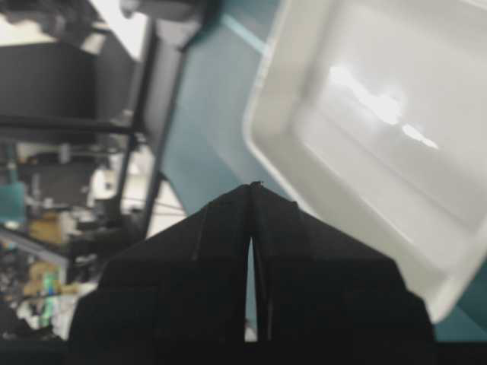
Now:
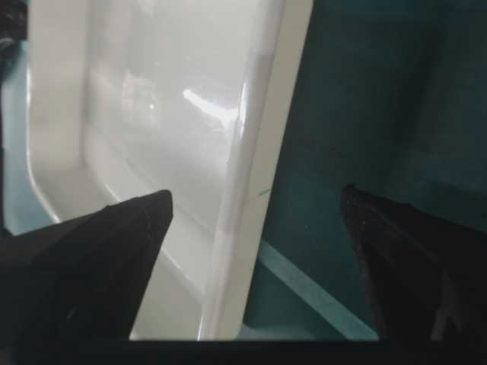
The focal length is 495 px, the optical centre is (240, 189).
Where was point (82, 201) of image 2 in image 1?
[299, 163]
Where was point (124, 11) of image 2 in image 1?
[375, 17]
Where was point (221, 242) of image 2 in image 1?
out of view
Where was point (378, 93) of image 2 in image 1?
out of view
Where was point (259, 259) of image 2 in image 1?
out of view
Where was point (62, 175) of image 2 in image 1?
[275, 139]
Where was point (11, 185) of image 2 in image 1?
[179, 137]
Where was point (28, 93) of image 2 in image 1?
[262, 68]
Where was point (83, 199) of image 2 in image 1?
[299, 162]
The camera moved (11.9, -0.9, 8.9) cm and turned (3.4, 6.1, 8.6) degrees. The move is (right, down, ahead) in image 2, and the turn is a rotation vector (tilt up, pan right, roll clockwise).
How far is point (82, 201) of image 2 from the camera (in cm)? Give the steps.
Match in image 1: (299, 163)
Lens distortion: small
Without the rotation = (299, 163) rotated by (-3.4, -6.1, -8.6) degrees = (244, 188)
Disparity in x = 244 - 82 = 162 px
Pixels from centre = 244 - 240 = 4 px
Depth = (focal length × move right - pixels from centre × move ahead) / disparity = (495 × 11.9 - 4 × 8.9) / 162 = (5890.5 - 35.6) / 162 = 5854.9 / 162 = 36.1 cm
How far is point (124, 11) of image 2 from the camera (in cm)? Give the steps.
Match in image 1: (375, 17)
Lens distortion: small
Without the rotation = (375, 17) rotated by (-3.4, -6.1, -8.6) degrees = (294, 39)
Disparity in x = 294 - 124 = 170 px
Pixels from centre = 294 - 240 = 54 px
Depth = (focal length × move right - pixels from centre × move ahead) / disparity = (495 × 11.9 - 54 × 8.9) / 170 = (5890.5 - 480.6) / 170 = 5409.9 / 170 = 31.8 cm
